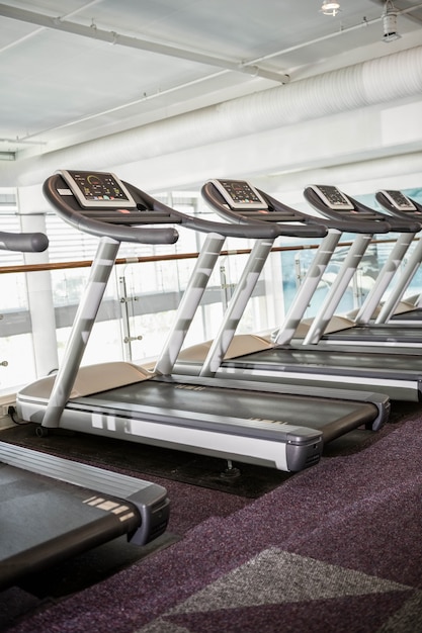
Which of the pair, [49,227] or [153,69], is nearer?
[153,69]

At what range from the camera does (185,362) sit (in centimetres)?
486

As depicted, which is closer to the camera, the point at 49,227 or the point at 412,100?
the point at 412,100

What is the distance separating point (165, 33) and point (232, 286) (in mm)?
2562

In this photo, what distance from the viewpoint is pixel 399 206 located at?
246 inches

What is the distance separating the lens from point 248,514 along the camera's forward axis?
264cm

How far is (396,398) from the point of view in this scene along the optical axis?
3.90 metres

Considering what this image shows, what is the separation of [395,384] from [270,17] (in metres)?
3.85

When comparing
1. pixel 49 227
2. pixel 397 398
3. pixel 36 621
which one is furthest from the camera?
pixel 49 227

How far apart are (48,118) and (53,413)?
6.83 meters

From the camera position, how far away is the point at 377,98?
643cm

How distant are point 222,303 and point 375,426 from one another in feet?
9.81

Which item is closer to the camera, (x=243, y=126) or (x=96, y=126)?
(x=243, y=126)

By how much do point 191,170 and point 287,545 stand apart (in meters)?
8.52

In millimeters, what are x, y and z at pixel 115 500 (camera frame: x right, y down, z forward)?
(-317, 613, 2195)

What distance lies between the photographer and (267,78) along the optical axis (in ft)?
25.0

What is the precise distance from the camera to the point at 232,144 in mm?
9695

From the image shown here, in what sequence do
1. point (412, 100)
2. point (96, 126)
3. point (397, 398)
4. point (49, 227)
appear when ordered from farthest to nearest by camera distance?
1. point (49, 227)
2. point (96, 126)
3. point (412, 100)
4. point (397, 398)

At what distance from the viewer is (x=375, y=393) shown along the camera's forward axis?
3570 millimetres

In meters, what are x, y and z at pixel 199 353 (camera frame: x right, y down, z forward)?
(-0.09, 0.28, 5.06)

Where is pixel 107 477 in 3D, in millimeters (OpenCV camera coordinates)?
(-378, 591, 2410)

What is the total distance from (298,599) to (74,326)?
209cm

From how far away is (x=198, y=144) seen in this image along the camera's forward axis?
8.35 m
